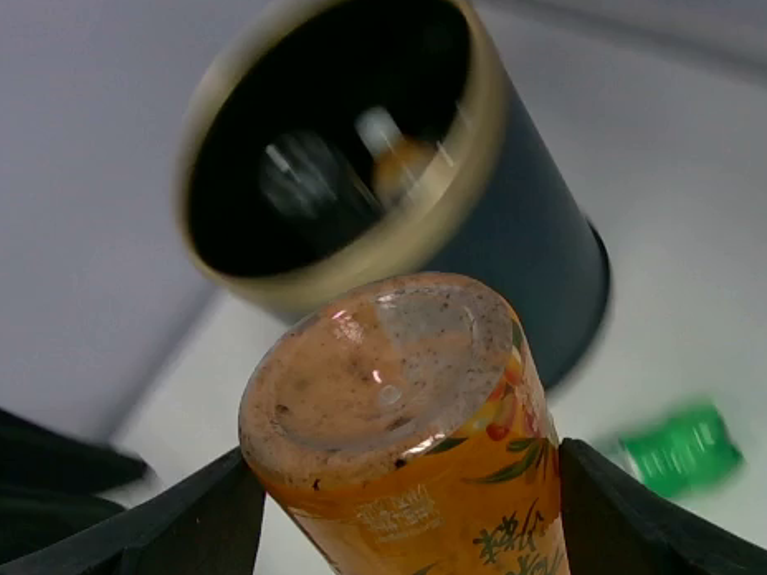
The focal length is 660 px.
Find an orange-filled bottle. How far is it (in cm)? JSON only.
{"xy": [409, 448], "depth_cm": 10.7}
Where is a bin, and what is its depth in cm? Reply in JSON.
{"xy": [343, 166], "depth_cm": 45.5}
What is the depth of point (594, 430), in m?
0.508
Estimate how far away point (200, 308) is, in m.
0.779
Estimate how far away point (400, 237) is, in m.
0.325
